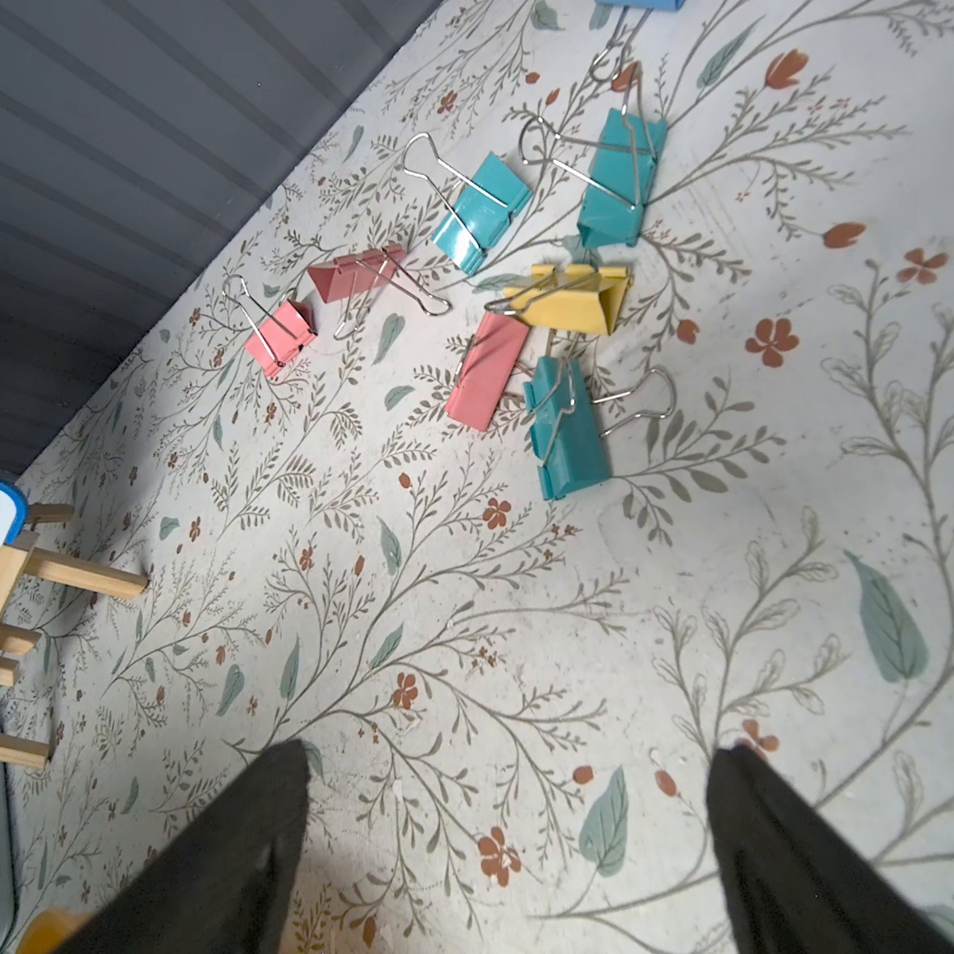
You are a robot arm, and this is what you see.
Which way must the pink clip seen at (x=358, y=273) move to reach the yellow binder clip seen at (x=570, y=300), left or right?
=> right
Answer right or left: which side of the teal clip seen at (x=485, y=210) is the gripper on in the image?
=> right
